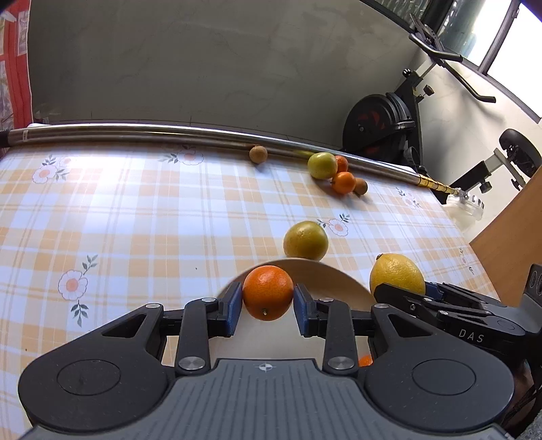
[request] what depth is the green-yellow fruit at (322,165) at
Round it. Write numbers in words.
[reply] thirty-seven centimetres
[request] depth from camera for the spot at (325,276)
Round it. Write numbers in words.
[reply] twenty-five centimetres
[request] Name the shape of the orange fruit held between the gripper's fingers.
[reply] Round, like a ball
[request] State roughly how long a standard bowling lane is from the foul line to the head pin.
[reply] A standard bowling lane is about 18 metres (60 feet) long from the foul line to the head pin.
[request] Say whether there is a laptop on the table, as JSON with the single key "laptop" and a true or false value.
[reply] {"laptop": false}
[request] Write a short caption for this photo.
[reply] A black gripper holds an orange fruit above a pale dish on a checked, floral tablecloth.
